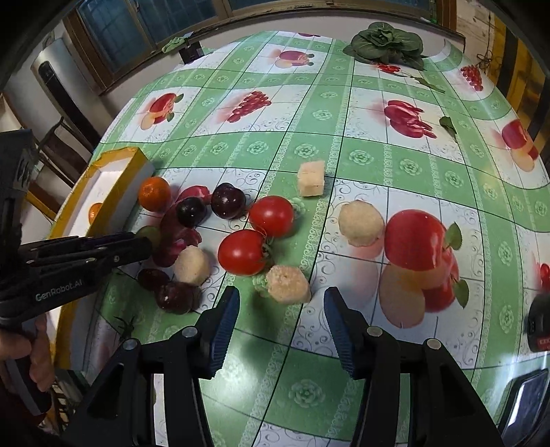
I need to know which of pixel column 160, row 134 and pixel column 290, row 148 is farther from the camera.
pixel column 160, row 134
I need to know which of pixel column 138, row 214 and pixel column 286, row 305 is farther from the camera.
pixel column 138, row 214
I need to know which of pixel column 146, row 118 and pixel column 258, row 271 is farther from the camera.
pixel column 146, row 118
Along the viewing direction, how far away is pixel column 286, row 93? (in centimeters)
approximately 25.7 cm
